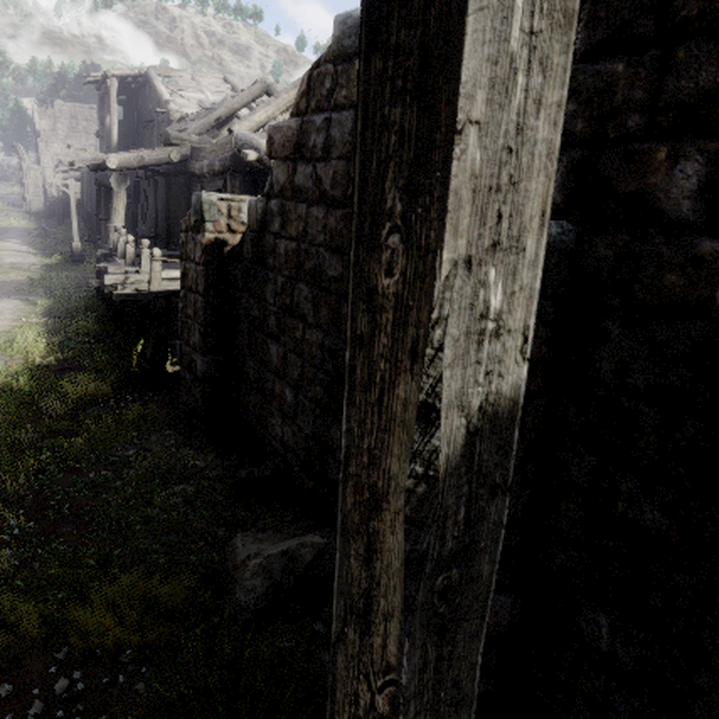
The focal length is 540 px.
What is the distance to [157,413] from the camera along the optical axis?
893 centimetres

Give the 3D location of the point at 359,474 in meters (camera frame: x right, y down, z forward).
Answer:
(0.00, 0.27, 1.28)

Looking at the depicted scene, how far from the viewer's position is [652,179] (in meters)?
2.75

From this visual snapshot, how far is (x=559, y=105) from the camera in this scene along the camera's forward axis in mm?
1075

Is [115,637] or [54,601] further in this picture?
[54,601]

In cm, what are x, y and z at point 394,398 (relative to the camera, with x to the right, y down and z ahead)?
(7, 8, 114)

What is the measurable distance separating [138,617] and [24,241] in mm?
40291

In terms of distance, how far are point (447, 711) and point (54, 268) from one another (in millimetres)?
31534

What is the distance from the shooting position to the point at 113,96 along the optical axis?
2947 centimetres

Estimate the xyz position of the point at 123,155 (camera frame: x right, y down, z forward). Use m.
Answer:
(-6.89, -5.95, 15.04)

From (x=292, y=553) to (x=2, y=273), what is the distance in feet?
86.9

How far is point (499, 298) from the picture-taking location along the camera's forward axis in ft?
3.64

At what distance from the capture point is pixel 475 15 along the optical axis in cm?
90

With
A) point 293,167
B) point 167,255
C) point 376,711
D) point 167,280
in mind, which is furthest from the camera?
point 167,255

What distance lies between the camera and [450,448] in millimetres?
1134

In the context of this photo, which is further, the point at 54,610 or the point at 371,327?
the point at 54,610

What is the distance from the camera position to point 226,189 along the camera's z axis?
506 inches

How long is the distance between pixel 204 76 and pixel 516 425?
119 feet

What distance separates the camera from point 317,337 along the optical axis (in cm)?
561

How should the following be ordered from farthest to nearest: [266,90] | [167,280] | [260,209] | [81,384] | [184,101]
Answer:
1. [184,101]
2. [266,90]
3. [167,280]
4. [81,384]
5. [260,209]

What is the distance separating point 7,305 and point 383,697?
63.8 ft

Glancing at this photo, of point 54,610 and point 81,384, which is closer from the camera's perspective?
point 54,610

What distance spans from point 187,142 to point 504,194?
1737cm
